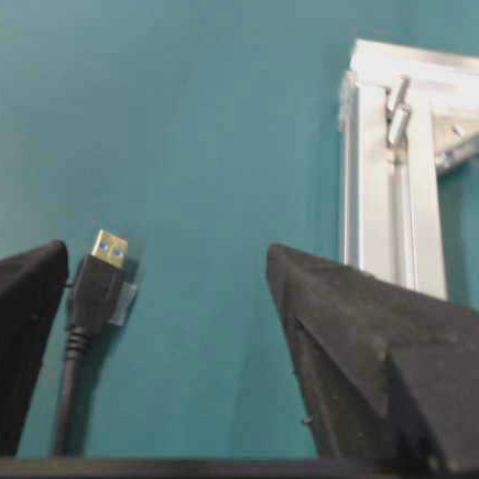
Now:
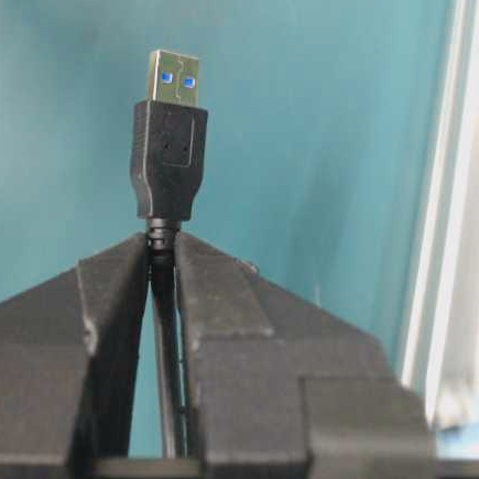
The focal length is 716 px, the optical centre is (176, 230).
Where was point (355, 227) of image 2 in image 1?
out of view
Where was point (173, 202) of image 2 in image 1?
moved
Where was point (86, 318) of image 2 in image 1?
on the gripper
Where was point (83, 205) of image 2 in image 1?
out of view
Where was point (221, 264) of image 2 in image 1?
on the gripper
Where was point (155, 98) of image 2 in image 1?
moved
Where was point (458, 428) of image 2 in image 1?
out of view
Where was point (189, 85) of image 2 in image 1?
moved
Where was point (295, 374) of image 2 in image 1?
on the gripper
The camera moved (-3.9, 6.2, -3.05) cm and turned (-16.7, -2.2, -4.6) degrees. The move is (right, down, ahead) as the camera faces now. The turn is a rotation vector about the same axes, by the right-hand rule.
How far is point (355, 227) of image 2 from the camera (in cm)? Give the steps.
Same point in image 1: out of view, so can't triangulate
Depth ≈ 23.9 cm
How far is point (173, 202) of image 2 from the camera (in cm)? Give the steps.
Same point in image 1: it moved, so can't triangulate
Depth ≈ 15.9 cm
